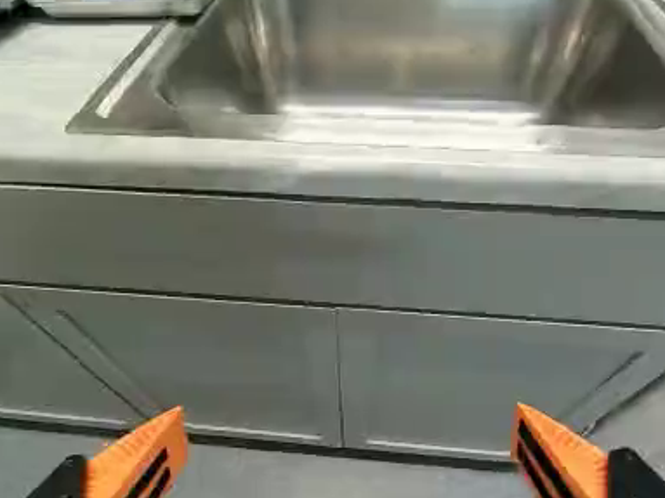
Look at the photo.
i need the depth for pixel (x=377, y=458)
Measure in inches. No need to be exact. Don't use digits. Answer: Thirty-seven inches.
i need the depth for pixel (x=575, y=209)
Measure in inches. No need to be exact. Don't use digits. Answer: Fourteen inches.
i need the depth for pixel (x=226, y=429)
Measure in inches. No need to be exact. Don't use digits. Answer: Thirty-four inches.
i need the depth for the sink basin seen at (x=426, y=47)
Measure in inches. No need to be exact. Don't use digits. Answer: Twenty-eight inches.
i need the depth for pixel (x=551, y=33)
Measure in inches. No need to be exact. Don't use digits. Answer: Twenty-six inches.
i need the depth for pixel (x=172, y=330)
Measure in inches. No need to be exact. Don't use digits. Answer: Twenty-three inches.
